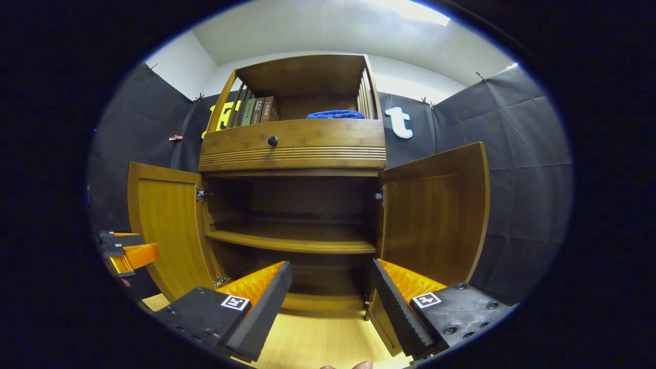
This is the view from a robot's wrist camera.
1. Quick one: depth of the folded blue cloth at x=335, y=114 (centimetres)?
49 centimetres
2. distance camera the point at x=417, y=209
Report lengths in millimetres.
241 millimetres
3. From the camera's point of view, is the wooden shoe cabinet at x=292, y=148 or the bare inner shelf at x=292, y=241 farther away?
The bare inner shelf
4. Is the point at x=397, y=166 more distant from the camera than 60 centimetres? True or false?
False
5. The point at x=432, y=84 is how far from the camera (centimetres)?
108 centimetres
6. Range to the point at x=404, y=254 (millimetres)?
269 millimetres
